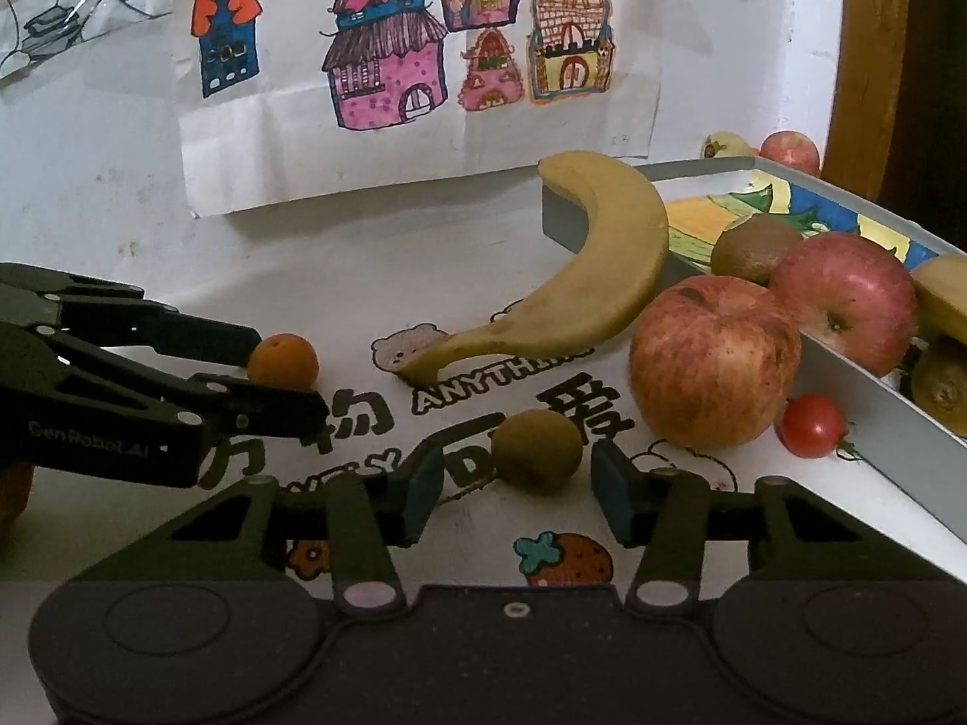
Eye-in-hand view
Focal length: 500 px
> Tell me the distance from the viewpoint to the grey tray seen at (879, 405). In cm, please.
14.6 centimetres.
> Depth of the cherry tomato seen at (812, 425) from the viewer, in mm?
162 millimetres.
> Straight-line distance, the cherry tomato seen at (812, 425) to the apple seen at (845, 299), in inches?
2.0 inches.
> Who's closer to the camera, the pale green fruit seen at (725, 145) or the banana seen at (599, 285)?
The banana.
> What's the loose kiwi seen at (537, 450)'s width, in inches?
1.2 inches.
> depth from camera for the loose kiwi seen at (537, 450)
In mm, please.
154 millimetres.
